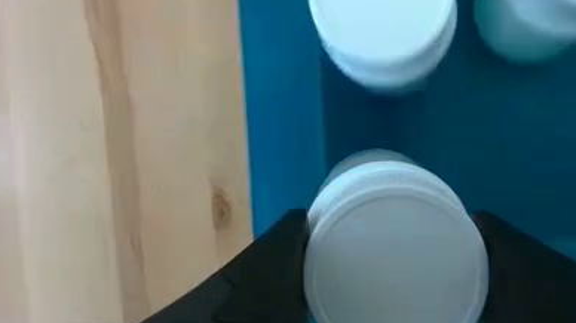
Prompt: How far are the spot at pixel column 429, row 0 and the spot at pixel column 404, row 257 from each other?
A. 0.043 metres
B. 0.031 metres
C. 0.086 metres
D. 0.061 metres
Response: D.

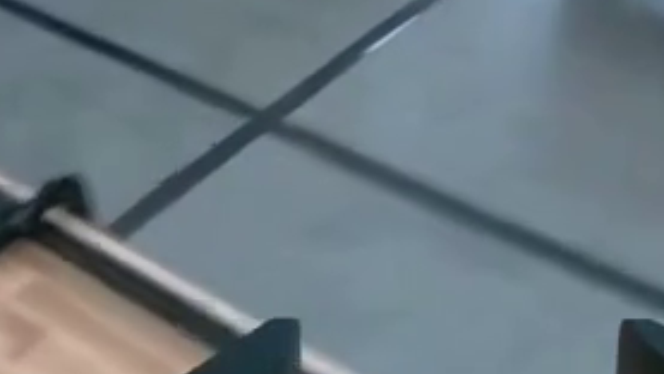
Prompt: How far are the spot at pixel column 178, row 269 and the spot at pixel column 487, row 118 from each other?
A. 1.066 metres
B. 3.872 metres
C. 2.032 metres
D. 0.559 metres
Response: A.

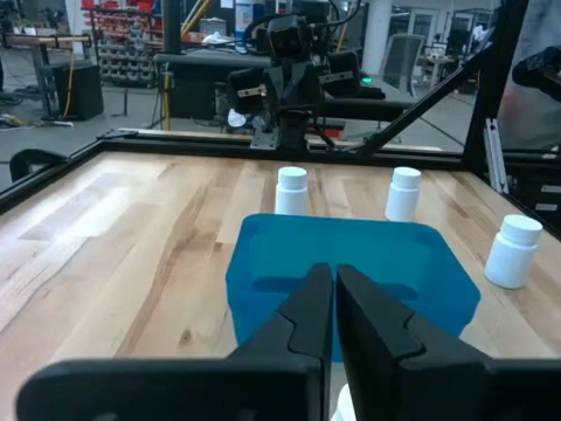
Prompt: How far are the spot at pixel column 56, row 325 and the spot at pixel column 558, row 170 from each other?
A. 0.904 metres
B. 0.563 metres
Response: A.

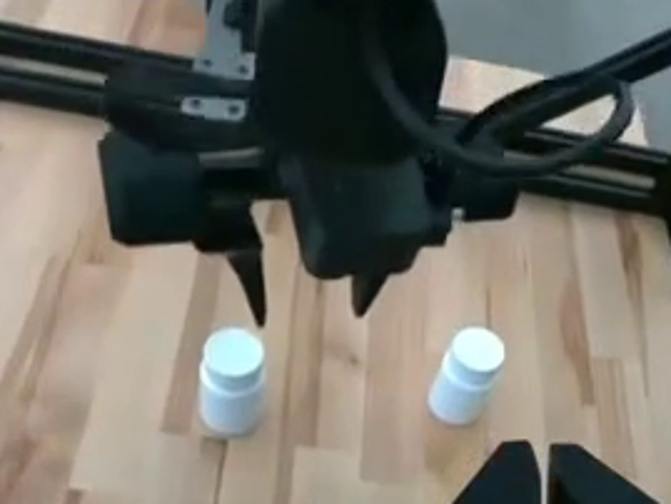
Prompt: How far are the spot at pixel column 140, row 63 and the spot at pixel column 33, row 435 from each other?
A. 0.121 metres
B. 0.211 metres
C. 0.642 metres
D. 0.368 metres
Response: D.

